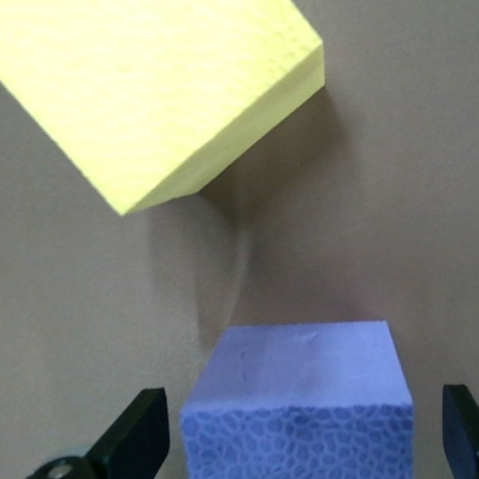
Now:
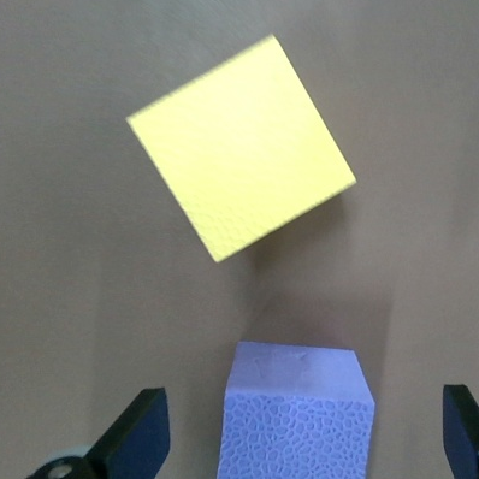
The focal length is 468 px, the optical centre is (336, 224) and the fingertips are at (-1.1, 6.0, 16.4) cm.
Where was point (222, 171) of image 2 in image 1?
[101, 67]
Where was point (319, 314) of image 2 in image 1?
[330, 277]
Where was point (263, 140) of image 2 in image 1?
[157, 2]
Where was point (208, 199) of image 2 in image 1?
[90, 115]
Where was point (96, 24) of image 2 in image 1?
out of view
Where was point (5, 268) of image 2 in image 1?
out of view
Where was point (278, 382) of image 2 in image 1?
[266, 384]
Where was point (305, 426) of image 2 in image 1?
[309, 449]
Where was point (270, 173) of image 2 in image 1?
[179, 57]
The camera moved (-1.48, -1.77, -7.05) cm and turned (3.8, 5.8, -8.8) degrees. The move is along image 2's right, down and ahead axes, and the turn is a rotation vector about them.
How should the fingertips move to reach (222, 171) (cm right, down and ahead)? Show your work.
Match in image 1: (101, 67)
Lens distortion: small
Without the rotation = (101, 67) rotated by (-3.8, -5.8, 8.8) degrees = (71, 55)
Parallax in x = 71 - 222 = -151 px
Pixels from centre = 71 - 336 = -265 px
Depth = (focal length * move right - pixels from centre * move ahead) / parallax = (468 * (-1.48) - (-265) * (-7.05)) / (-151) = (-692.64 - 1868.25) / (-151) = -2560.89 / (-151) = 17.0 cm
Right of the camera = (x - centre x) * depth / focal length = (222 - 336) * 17.0 / 468 = -4.1 cm
Down from the camera = (y - centre y) * depth / focal length = (171 - 224) * 17.0 / 468 = -1.9 cm
Offset = (right, down, depth) - fingertips = (-4.1, -1.9, 17.0) - (-1.1, 6.0, 16.4) = (-3.0, -7.9, 0.6) cm
Would the fingertips close on that exact spot? no
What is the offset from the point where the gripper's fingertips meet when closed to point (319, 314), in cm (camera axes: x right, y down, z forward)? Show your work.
Match in image 1: (330, 277)
Lens distortion: small
Without the rotation = (330, 277) rotated by (-3.8, -5.8, 8.8) degrees = (272, 304)
Parallax in x = 272 - 319 = -47 px
Pixels from centre = 272 - 336 = -64 px
Depth = (focal length * move right - pixels from centre * move ahead) / parallax = (468 * (-1.48) - (-64) * (-7.05)) / (-47) = (-692.64 - 451.2) / (-47) = -1143.84 / (-47) = 24.3 cm
Right of the camera = (x - centre x) * depth / focal length = (319 - 336) * 24.3 / 468 = -0.9 cm
Down from the camera = (y - centre y) * depth / focal length = (314 - 224) * 24.3 / 468 = 4.7 cm
Offset = (right, down, depth) - fingertips = (-0.9, 4.7, 24.3) - (-1.1, 6.0, 16.4) = (0.2, -1.3, 7.9) cm
Would the fingertips close on that exact spot? no
